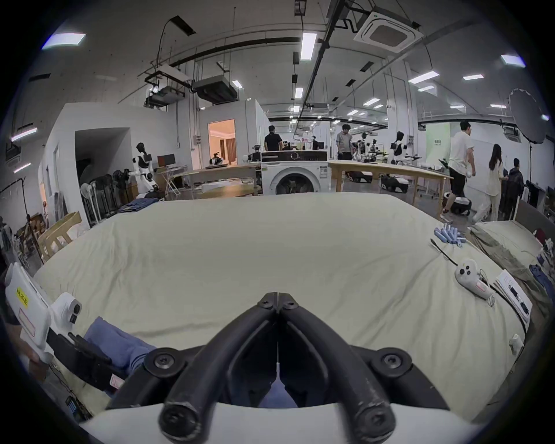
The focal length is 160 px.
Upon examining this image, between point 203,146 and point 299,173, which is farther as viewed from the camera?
point 203,146

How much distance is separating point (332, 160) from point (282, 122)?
7055 mm

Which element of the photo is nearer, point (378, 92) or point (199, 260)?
point (199, 260)

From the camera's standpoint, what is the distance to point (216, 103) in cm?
491.5

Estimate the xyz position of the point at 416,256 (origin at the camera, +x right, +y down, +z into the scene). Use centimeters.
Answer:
(37.5, 9.4, 33.5)

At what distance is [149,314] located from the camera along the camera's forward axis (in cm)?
21.4

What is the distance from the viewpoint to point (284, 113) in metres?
7.12

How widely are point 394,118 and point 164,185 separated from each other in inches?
320.53

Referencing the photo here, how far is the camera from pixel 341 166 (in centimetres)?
132.2

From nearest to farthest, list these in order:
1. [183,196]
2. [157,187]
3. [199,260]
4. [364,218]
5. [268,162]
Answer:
[199,260], [364,218], [268,162], [157,187], [183,196]

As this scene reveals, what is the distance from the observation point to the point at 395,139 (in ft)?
15.01

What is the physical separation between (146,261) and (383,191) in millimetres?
4554

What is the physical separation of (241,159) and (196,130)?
7.165ft

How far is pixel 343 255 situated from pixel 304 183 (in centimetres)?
114.4

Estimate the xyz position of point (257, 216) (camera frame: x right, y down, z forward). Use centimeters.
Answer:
(-8.4, -2.5, 66.9)

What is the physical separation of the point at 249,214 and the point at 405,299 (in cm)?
61.3

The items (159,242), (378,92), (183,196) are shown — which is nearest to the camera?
(159,242)

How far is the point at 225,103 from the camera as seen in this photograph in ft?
16.54

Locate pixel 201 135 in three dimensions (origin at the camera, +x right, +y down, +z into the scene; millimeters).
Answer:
(-3038, -3455, 5494)

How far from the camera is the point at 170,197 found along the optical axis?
3852 millimetres

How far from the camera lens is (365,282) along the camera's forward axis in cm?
28.9

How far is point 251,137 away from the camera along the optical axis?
5609 mm

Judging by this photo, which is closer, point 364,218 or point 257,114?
point 364,218
